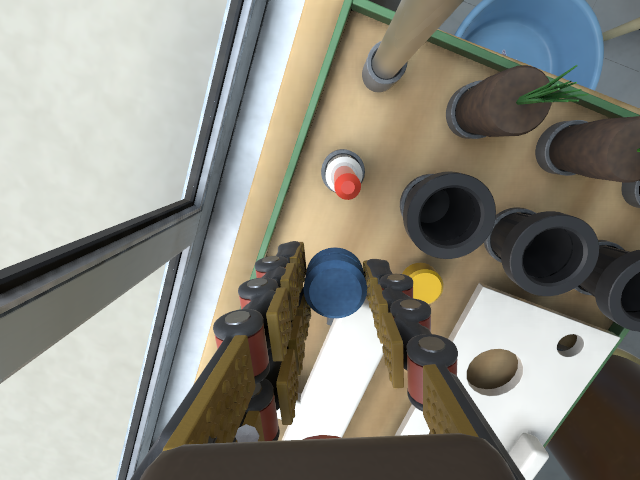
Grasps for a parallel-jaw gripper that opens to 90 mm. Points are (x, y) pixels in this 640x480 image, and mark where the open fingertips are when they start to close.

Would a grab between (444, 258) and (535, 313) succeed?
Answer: No

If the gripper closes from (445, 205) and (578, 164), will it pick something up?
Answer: No

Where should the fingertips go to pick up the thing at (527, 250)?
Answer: [[495, 286], [560, 194]]

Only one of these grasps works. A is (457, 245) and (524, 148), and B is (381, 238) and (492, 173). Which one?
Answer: B

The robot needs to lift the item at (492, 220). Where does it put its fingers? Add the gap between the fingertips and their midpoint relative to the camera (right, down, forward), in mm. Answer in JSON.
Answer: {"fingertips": [[403, 251], [469, 159]], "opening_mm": 74, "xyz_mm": [78, -22, 230]}

